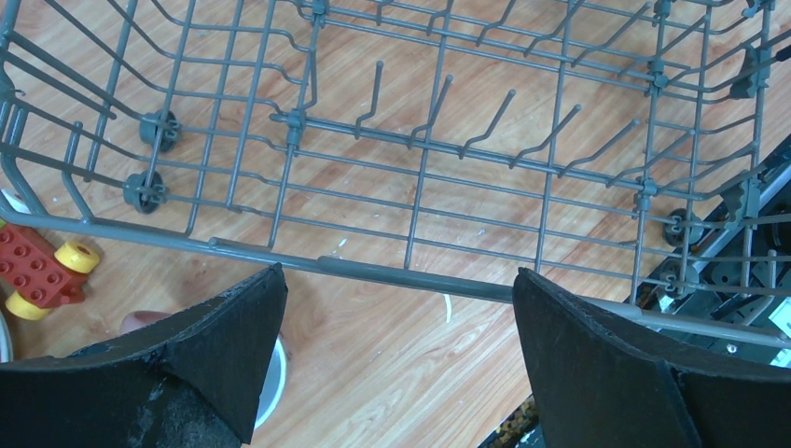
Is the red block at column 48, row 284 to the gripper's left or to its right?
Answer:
Left.
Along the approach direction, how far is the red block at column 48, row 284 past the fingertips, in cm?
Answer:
7.5 centimeters.
